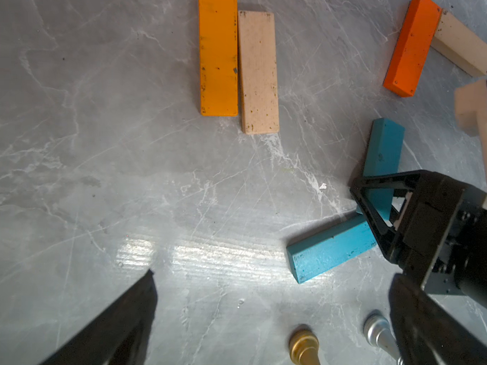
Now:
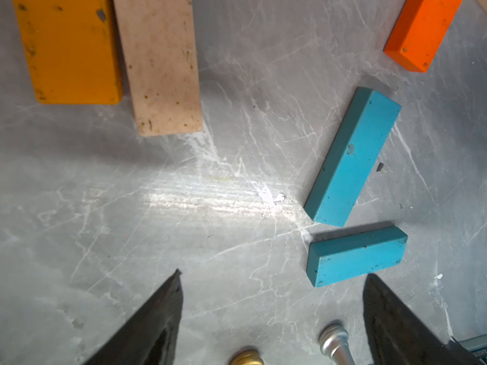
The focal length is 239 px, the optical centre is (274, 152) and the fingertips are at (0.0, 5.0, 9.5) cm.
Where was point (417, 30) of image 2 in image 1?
[402, 70]
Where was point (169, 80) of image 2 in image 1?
[263, 102]
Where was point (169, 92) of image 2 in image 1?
[263, 109]
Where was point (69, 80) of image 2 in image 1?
[217, 102]
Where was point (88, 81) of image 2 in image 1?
[226, 103]
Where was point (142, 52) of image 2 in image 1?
[252, 87]
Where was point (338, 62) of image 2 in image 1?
[354, 92]
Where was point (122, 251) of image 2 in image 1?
[222, 219]
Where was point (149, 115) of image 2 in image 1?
[252, 121]
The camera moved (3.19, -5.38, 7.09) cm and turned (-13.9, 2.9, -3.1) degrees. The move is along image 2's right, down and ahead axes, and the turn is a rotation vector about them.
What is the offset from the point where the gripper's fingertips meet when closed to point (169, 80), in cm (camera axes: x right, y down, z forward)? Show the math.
Match in image 1: (263, 102)
Lens distortion: small
With the camera's turn undone = (263, 102) rotated by (13.9, -2.9, 3.1) degrees = (254, 36)
Parallax in x = 254 − 169 = 85 px
Pixels from centre = 254 − 274 = -20 px
Depth = (focal length × move right − pixels from centre × move ahead) ÷ parallax = (239 × 3.19 − (-20) × 7.09) ÷ 85 = (762.41 − (-141.8)) ÷ 85 = 904.21 ÷ 85 = 10.6 cm
Right of the camera ≈ -4.6 cm
Down from the camera ≈ -3.0 cm
From the fingertips = (right, down, depth) − fingertips = (-4.6, -3.0, 10.6) − (0.0, 5.0, 9.5) = (-4.6, -8.0, 1.1) cm
If I closed now, would that point be between the fingertips? no
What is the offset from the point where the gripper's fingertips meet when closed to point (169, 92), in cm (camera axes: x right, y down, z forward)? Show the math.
Match in image 1: (263, 109)
Lens distortion: small
With the camera's turn undone = (263, 109) rotated by (13.9, -2.9, 3.1) degrees = (254, 44)
Parallax in x = 254 − 169 = 85 px
Pixels from centre = 254 − 274 = -20 px
Depth = (focal length × move right − pixels from centre × move ahead) ÷ parallax = (239 × 3.19 − (-20) × 7.09) ÷ 85 = (762.41 − (-141.8)) ÷ 85 = 904.21 ÷ 85 = 10.6 cm
Right of the camera ≈ -4.7 cm
Down from the camera ≈ -2.5 cm
From the fingertips = (right, down, depth) − fingertips = (-4.7, -2.5, 10.6) − (0.0, 5.0, 9.5) = (-4.7, -7.5, 1.1) cm
If I closed now, would that point be between the fingertips? no
